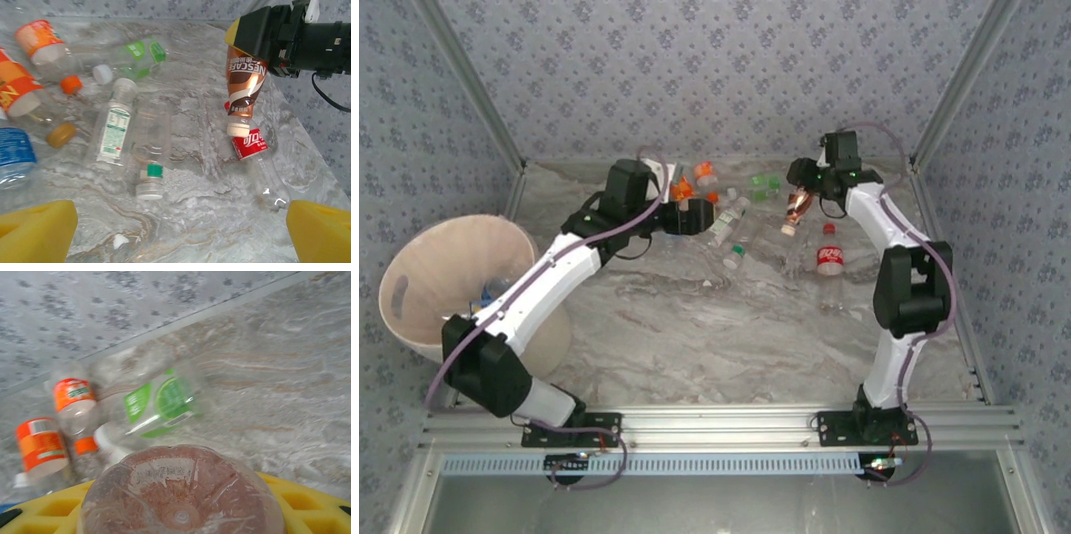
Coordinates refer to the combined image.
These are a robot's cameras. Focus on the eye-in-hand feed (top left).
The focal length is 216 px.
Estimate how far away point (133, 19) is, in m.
0.506
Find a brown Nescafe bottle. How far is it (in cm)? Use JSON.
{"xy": [245, 87], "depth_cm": 30.1}
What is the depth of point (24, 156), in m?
0.252
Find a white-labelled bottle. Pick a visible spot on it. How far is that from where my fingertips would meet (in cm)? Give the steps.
Where the fingertips would meet: pixel (181, 212), depth ≈ 9.3 cm
White-labelled bottle: pixel (116, 129), depth ≈ 30.8 cm
Ahead = object depth - fingertip depth = 30.8 - 9.3 = 21.5 cm
Right of the fingertips ≈ -9.0 cm
Down from the fingertips ≈ -3.8 cm
Straight-line distance = sqrt(ahead^2 + right^2 + down^2) = sqrt(21.5^2 + (-9.0)^2 + (-3.8)^2) = 23.6 cm
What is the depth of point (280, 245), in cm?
42.2
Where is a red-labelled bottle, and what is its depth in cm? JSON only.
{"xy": [249, 146], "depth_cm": 42.0}
